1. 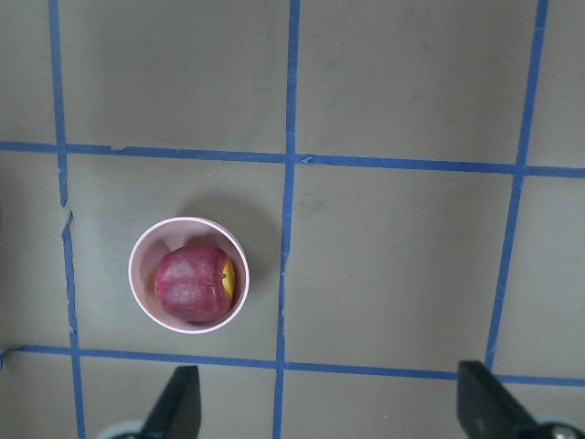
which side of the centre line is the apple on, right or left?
Left
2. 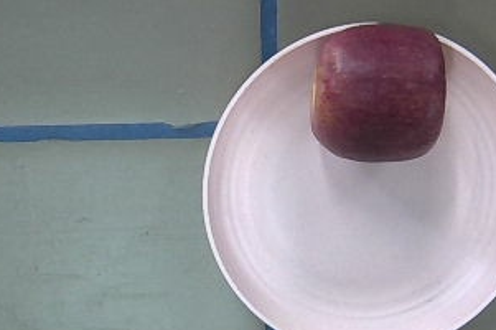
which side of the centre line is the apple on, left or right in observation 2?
Right
